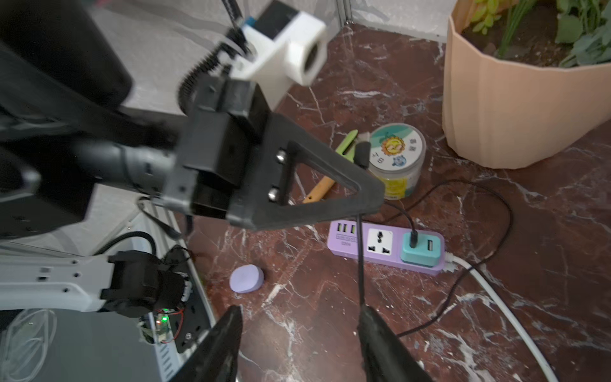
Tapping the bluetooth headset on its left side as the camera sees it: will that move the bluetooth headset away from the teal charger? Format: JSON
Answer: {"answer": "no"}
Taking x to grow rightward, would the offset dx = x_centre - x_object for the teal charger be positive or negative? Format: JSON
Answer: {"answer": "negative"}
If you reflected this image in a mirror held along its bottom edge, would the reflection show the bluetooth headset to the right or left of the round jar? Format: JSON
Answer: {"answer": "left"}
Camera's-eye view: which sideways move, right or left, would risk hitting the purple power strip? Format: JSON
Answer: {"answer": "right"}
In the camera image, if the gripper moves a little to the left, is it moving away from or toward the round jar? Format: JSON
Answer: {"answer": "away from"}
